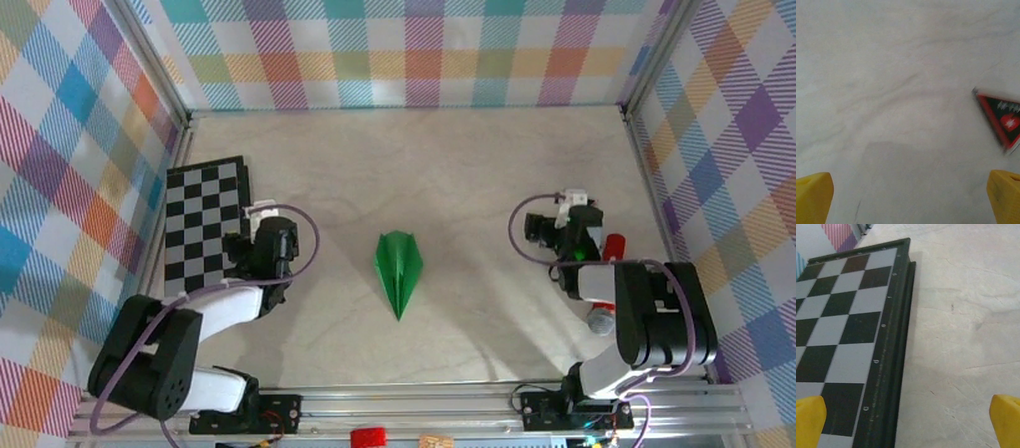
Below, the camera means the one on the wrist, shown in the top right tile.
sideways move to the small red-and-black triangle seen at (1011, 119): right 9.0 cm
the small red-and-black triangle seen at (1011, 119) depth: 16.1 cm
